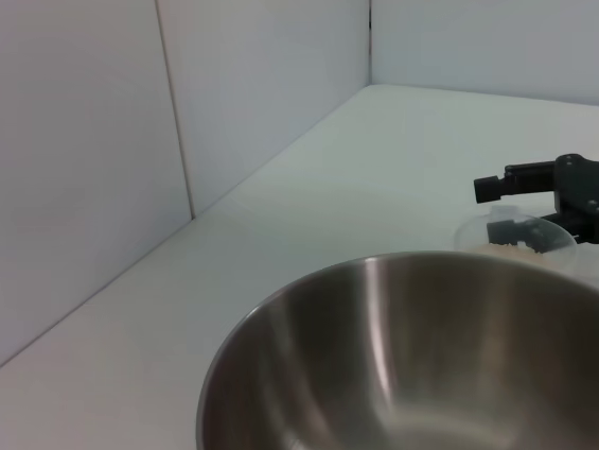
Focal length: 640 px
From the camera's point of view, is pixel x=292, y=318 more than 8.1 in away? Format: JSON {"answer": true}
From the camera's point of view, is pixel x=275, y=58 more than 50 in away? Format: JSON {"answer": false}
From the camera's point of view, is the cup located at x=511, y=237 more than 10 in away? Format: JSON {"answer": true}
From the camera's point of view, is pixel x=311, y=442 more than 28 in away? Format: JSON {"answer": false}
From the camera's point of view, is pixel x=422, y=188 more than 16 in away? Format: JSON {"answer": true}
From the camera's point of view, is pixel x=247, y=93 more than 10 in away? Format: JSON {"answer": true}
